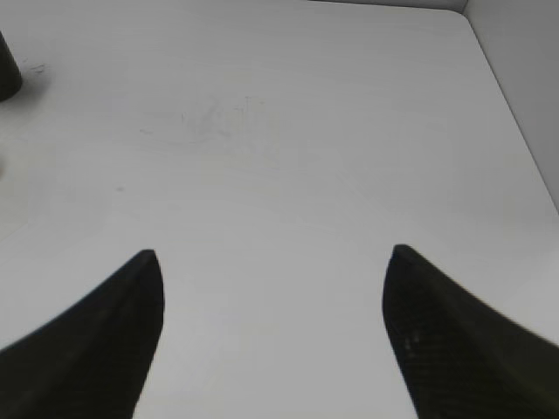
Depth to point (193, 175), please. A rough figure will do. Tell me briefly. -> It's 41 centimetres away.
Can you tell me whether point (77, 266) or point (10, 14) is closer to the camera? Tell me briefly. -> The closer one is point (77, 266).
How much distance separates the camera from point (302, 22)? A rough figure will do. Tell me briefly. -> It's 59 centimetres away.
